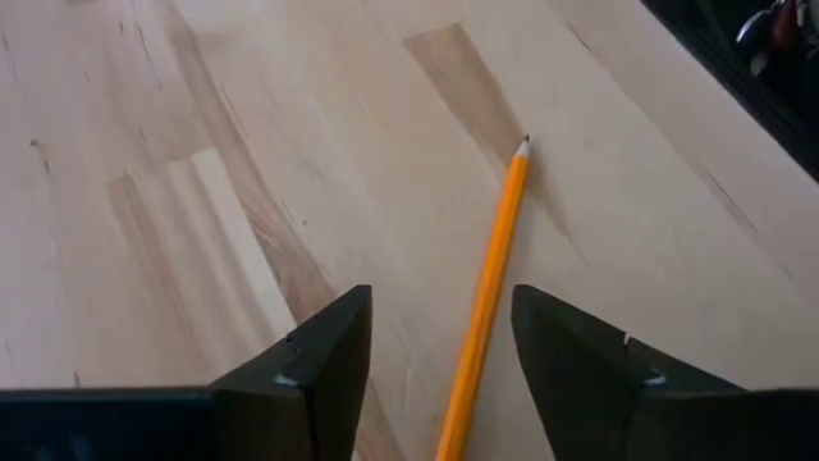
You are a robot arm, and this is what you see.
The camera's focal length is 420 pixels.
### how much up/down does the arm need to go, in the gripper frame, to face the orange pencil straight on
down by 3.2 cm

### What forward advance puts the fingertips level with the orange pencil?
about 2.4 cm

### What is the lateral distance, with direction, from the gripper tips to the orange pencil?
right by 1.1 cm

